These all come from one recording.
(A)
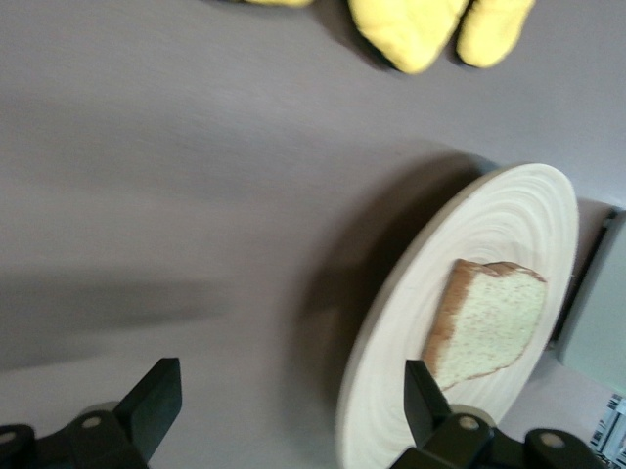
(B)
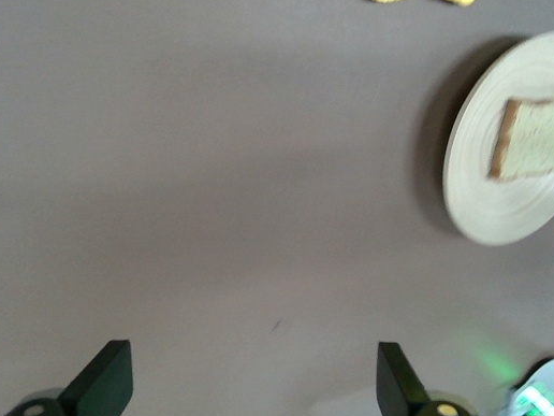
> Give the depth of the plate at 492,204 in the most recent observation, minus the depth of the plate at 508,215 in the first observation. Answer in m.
0.320 m
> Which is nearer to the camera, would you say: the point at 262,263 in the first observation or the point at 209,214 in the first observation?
the point at 209,214 in the first observation
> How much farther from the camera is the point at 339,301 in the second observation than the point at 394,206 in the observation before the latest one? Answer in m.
0.350 m
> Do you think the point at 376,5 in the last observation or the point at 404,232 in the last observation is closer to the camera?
the point at 376,5 in the last observation
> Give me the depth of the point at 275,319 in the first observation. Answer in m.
around 0.225 m
